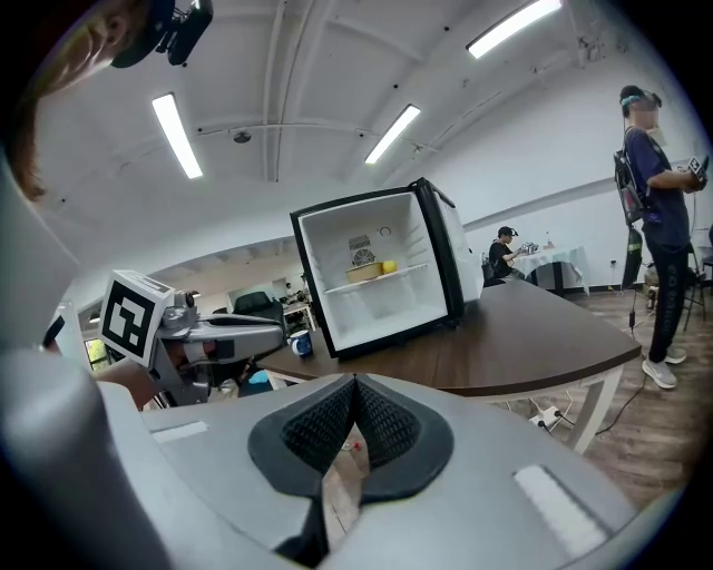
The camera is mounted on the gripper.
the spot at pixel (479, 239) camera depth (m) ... 2.88
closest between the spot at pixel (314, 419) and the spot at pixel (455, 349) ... spot at pixel (314, 419)
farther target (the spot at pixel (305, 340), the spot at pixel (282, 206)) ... spot at pixel (282, 206)
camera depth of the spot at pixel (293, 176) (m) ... 3.25
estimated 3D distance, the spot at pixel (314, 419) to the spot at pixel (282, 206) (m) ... 3.98
